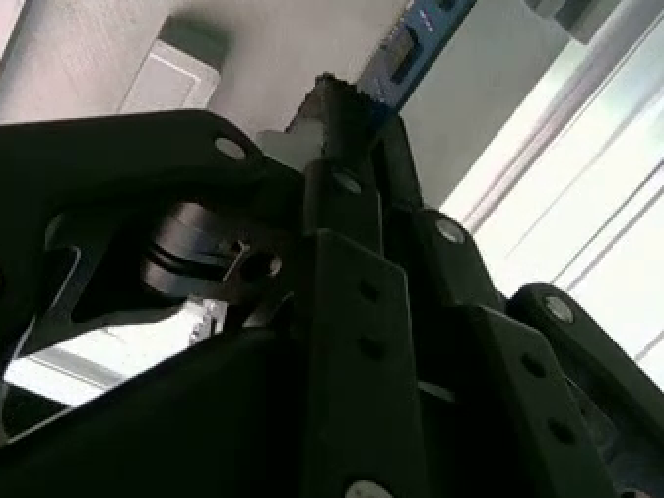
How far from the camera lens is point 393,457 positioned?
0.076m

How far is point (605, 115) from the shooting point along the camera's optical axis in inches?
8.39

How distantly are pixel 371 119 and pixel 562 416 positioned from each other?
75 millimetres

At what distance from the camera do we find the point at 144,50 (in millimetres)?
188

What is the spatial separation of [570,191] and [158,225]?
5.87 inches

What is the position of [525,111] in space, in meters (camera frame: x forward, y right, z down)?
(0.211, 0.052, -0.037)

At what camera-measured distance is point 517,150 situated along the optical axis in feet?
0.714

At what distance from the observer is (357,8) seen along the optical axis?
18.6 centimetres

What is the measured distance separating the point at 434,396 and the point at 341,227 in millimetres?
27

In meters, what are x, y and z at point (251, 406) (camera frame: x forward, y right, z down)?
(0.081, -0.008, 0.016)

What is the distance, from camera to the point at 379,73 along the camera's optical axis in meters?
0.162

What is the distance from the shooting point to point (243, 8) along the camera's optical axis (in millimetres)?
184

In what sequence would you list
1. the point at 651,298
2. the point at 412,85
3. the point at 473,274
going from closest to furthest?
1. the point at 473,274
2. the point at 412,85
3. the point at 651,298

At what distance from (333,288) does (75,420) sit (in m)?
0.034

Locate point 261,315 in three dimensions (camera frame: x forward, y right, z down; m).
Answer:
(0.108, -0.010, 0.009)

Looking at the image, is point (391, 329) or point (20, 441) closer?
point (20, 441)

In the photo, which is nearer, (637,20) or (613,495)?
(613,495)

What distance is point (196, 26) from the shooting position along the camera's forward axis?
186 mm

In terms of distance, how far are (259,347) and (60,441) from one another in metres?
0.027

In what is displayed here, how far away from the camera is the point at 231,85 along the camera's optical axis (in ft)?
0.640

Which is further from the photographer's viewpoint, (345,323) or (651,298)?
(651,298)

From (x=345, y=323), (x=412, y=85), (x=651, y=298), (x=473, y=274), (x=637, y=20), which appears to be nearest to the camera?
(x=345, y=323)

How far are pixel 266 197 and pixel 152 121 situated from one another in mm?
20
